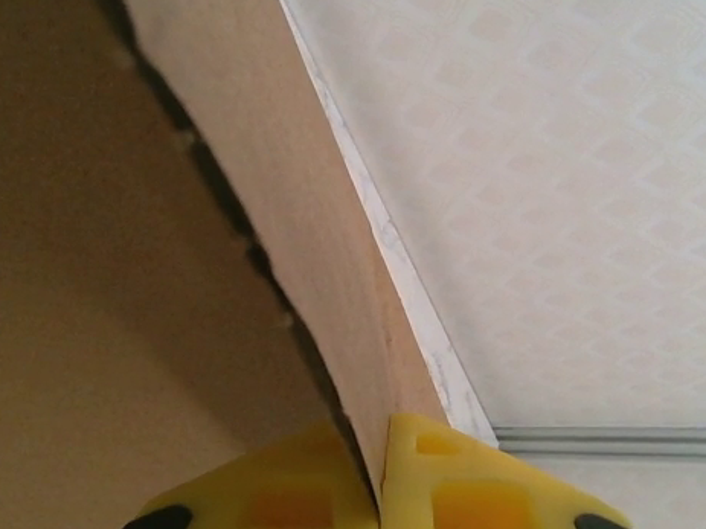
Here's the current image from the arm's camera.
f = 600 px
If you stretched a string from point 508,102 straight to point 444,270, how long would it be?
=> around 8.7 in
If you stretched a string from point 528,256 straight to point 430,258, how long would it be?
=> around 3.9 in
If you stretched a string from point 630,465 straight to point 575,55, how long would it be?
=> around 24.4 in
ok so point 656,67 and point 528,256, which one is further away from the camera in this shot
=> point 528,256
Point 430,258 or point 508,102, which one's closer?
=> point 508,102
So how far away from us is point 575,55 in this picture?
=> around 16.1 in
Compute the depth of point 444,270 in camera coordinates.
=> around 24.8 in
How far off is point 630,465 from whoever took this picture?
=> around 31.5 in
